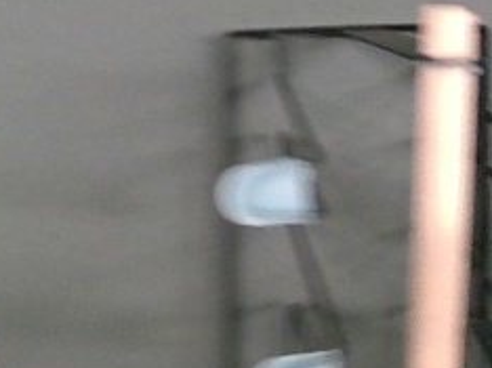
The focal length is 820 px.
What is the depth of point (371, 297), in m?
0.423
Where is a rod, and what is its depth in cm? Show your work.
Location: (438, 272)
Edge pixels: (410, 283), (468, 285)
Size in pixels = sqrt((468 - 410)**2 + (285 - 283)**2) = 58 px
Actual size ~ 1.6 cm
Distance from the camera = focal length * actual size / size in pixels = 820 * 1.6 / 58 = 22.6 cm
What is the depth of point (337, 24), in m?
0.412
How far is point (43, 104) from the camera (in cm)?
40.5
